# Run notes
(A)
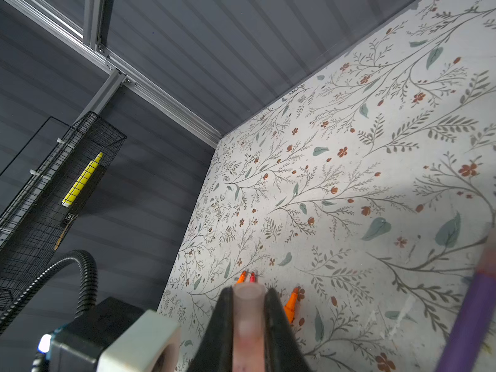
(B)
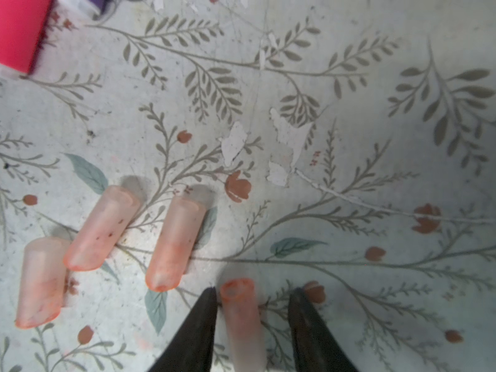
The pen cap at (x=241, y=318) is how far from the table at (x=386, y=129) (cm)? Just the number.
9.7

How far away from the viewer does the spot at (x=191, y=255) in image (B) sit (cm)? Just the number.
10.0

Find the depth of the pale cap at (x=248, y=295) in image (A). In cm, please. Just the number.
8.4

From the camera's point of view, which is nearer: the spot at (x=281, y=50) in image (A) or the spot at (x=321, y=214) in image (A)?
spot at (x=321, y=214) in image (A)

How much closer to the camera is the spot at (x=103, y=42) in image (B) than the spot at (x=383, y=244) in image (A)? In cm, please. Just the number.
12.5

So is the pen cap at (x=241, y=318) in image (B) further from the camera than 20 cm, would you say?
no

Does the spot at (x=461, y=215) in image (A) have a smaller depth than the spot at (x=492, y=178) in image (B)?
no

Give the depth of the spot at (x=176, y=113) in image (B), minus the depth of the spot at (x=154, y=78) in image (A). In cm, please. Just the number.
-59.0

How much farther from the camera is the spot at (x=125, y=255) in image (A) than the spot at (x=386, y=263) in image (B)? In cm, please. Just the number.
50.1

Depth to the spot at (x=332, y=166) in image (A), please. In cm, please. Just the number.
32.0

